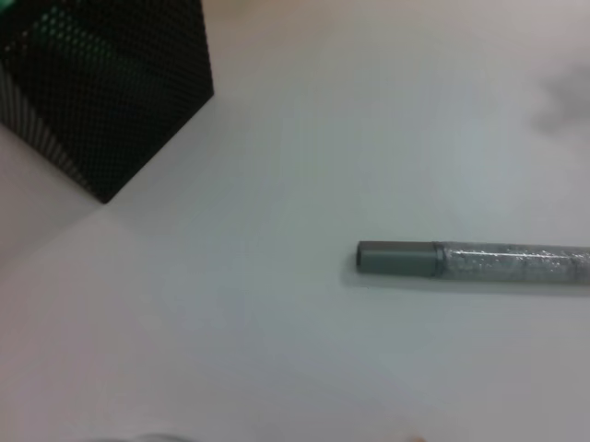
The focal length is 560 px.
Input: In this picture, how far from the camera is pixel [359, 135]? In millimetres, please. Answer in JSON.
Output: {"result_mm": 252}
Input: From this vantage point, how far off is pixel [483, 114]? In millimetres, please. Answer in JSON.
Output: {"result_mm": 260}
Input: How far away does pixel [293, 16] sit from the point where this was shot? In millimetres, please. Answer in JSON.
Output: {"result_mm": 272}
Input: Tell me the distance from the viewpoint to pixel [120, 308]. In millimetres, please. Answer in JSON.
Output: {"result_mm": 220}
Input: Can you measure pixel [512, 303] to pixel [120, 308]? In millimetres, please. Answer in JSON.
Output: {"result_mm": 157}
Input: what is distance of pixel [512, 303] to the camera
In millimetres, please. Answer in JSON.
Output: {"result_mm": 230}
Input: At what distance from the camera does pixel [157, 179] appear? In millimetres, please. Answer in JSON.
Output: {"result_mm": 239}
